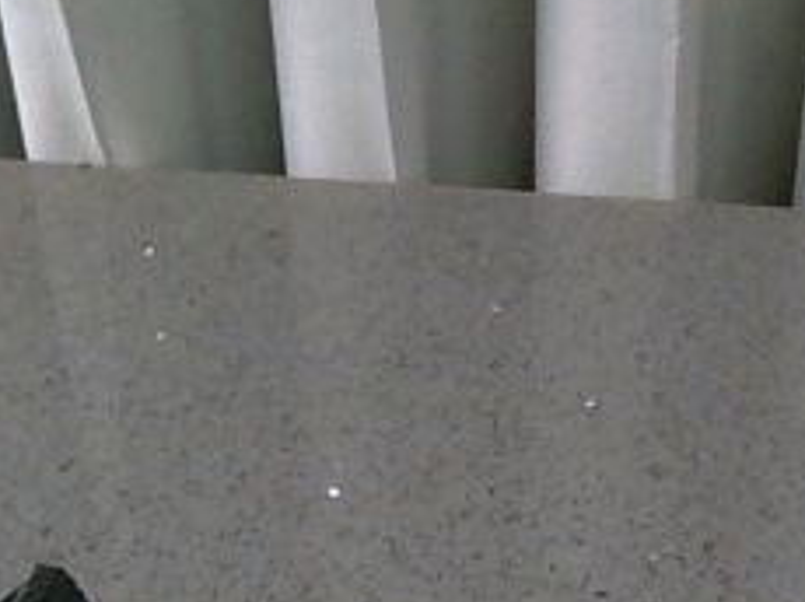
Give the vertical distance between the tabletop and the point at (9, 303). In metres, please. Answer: 0.000
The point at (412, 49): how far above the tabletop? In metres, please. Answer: 0.072
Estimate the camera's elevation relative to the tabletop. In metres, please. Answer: 0.303
